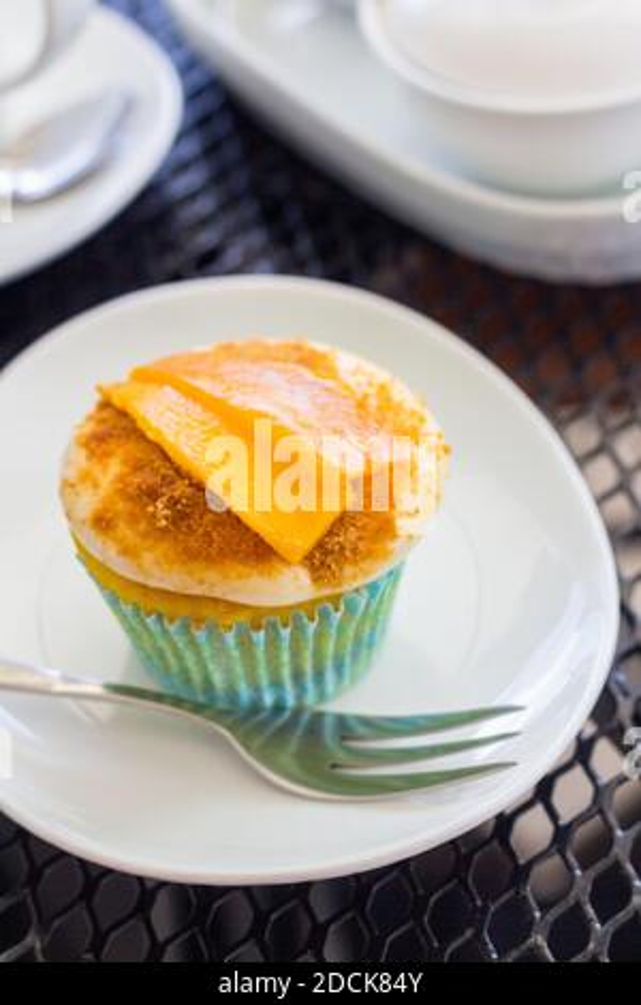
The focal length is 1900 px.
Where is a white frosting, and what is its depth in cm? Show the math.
Location: (238, 576)
Edges: (88, 550), (434, 507)
Size in the image = sqrt((434 - 88)**2 + (550 - 507)**2) = 349 px
Real size ~ 6.7 cm
Distance from the camera = focal length * real size / size in the image = 1900 * 6.7 / 349 = 36.5 cm
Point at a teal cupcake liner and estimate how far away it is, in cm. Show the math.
Location: (263, 651)
Edges: (142, 659), (381, 640)
Size in the image = sqrt((381 - 142)**2 + (659 - 640)**2) = 240 px
Real size ~ 4.8 cm
Distance from the camera = focal length * real size / size in the image = 1900 * 4.8 / 240 = 38.0 cm
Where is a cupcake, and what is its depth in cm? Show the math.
Location: (255, 516)
Edges: (152, 674), (353, 358)
Size in the image = sqrt((353 - 152)**2 + (674 - 358)**2) = 375 px
Real size ~ 7.3 cm
Distance from the camera = focal length * real size / size in the image = 1900 * 7.3 / 375 = 37.0 cm
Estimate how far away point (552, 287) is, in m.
0.477
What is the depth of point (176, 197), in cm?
50.4
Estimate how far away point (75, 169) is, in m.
0.476
